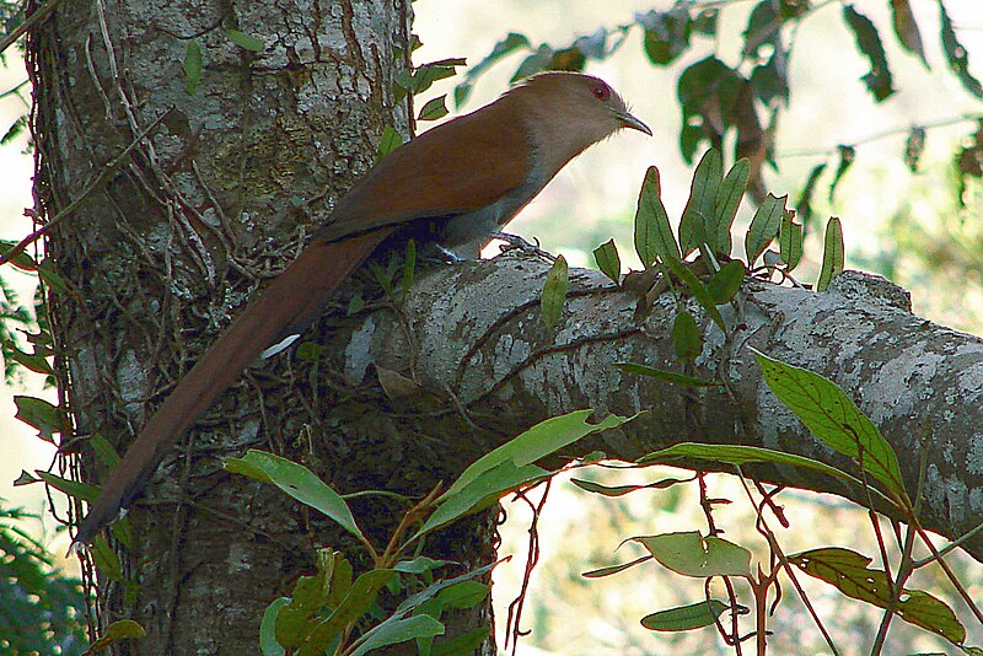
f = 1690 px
Q: How far into the scene is the squirrel cuckoo, counting from the camera? (in centimeters)
A: 104.6
Q: Depth reading at the spot at pixel column 208, row 148? (in centimeters)
A: 105.2
Q: Estimate the camera's range to the spot at pixel column 736, row 321. (in centimeters)
A: 85.5
Q: Estimate depth: the spot at pixel column 924, row 375. (in centimeters)
A: 77.7
Q: What distance separates the spot at pixel column 258, row 560 from the camera? (in centimeters)
A: 101.2
